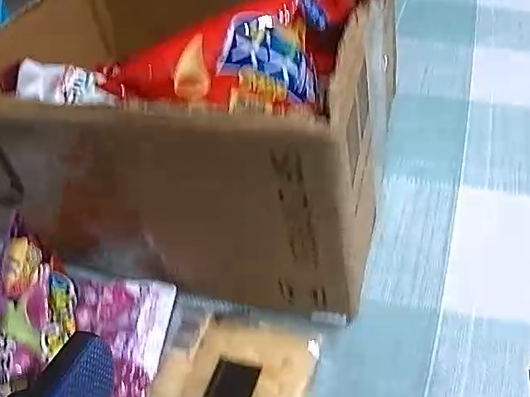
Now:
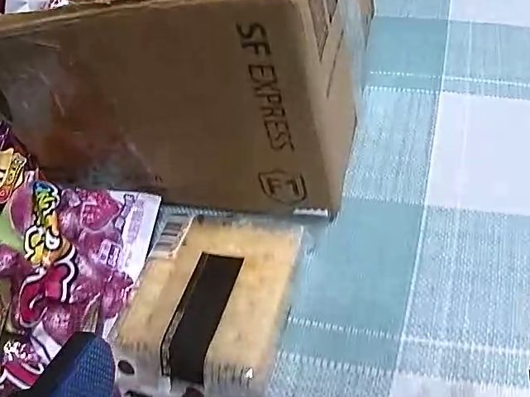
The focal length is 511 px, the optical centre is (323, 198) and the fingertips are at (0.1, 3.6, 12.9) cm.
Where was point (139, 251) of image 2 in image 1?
[155, 340]
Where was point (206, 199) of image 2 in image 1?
[222, 294]
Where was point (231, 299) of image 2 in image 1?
out of view
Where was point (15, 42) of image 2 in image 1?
[31, 129]
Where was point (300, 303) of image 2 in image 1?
out of view
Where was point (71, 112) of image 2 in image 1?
[88, 201]
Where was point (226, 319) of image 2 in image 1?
out of view
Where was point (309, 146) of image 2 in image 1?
[334, 264]
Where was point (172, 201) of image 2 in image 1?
[187, 290]
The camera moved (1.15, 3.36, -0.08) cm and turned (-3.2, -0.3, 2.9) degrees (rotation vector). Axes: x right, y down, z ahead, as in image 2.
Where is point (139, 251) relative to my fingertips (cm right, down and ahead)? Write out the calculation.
In image 1: (155, 340)
Lens distortion: too large to triangulate
Depth: about 22.3 cm
Right of the camera: about -8.4 cm
Down from the camera: about 2.4 cm
Offset = (right, down, depth) - fingertips = (-8.4, 2.4, 22.3) - (0.1, 3.6, 12.9) = (-8.5, -1.2, 9.4) cm
Between the fingers? no
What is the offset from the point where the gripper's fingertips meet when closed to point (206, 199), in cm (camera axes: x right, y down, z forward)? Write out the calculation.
In image 1: (222, 294)
Lens distortion: small
Corrected for the turn = (222, 294) rotated by (3.2, 0.3, -2.9) degrees = (230, 270)
Disparity in y = 270 - 199 = 71 px
Pixels from centre = 270 - 198 = 72 px
Depth = (focal length * move down - pixels from centre * move ahead) / disparity = (511 * 3.36 - 72 * (-0.08)) / 71 = (1716.96 - (-5.76)) / 71 = 1722.72 / 71 = 24.3 cm
Right of the camera = (x - centre x) * depth / focal length = (206 - 323) * 24.3 / 511 = -5.6 cm
Down from the camera = (y - centre y) * depth / focal length = (199 - 198) * 24.3 / 511 = 0.0 cm
Offset = (right, down, depth) - fingertips = (-5.6, 0.0, 24.3) - (0.1, 3.6, 12.9) = (-5.7, -3.6, 11.4) cm
Between the fingers? no
